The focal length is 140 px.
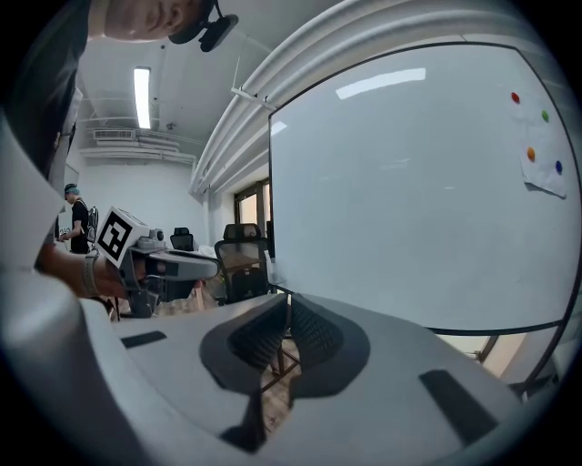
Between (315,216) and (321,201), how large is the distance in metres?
0.06

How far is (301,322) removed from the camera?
8.3 centimetres

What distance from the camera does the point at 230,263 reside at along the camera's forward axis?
1.15 meters

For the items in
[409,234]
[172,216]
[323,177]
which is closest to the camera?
[409,234]

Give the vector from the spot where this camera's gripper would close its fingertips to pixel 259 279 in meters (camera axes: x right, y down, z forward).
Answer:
(-0.290, 0.443, 1.128)

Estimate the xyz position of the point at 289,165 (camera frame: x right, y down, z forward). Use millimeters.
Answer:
(-6, -257, 539)

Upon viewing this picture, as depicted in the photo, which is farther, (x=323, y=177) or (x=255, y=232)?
(x=255, y=232)

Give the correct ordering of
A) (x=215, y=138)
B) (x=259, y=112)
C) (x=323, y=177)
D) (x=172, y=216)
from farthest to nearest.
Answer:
1. (x=172, y=216)
2. (x=215, y=138)
3. (x=259, y=112)
4. (x=323, y=177)

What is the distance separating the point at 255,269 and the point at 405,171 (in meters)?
1.27

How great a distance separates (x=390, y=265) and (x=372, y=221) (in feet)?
0.42

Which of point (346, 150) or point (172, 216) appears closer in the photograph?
point (346, 150)

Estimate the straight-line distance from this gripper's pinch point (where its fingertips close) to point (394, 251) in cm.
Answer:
34.1

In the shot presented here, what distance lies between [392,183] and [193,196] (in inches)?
142.35

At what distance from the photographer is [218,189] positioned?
253.0 centimetres

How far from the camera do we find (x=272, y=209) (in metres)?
0.63

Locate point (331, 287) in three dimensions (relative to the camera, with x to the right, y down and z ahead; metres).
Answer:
(0.137, 0.203, 0.436)

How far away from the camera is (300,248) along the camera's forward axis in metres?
0.52

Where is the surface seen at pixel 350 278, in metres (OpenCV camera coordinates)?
(0.183, 0.156, 0.390)

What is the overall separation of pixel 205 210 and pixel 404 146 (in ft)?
11.04

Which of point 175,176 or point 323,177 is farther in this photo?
point 175,176

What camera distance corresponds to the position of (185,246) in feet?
8.07

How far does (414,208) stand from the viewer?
0.887ft

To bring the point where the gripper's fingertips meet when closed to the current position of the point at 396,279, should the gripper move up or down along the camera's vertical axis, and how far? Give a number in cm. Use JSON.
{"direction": "down", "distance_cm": 8.7}

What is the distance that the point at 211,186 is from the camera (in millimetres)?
2632

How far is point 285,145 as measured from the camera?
0.55 m

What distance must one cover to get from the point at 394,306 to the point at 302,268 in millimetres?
335

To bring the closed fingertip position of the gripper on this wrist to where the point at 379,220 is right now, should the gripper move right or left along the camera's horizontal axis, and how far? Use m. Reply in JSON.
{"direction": "right", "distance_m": 0.244}
